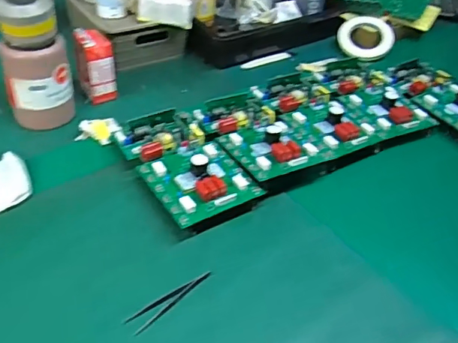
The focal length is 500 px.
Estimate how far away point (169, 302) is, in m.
0.565
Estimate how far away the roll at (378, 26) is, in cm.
107.8
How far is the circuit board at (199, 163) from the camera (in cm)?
71.5
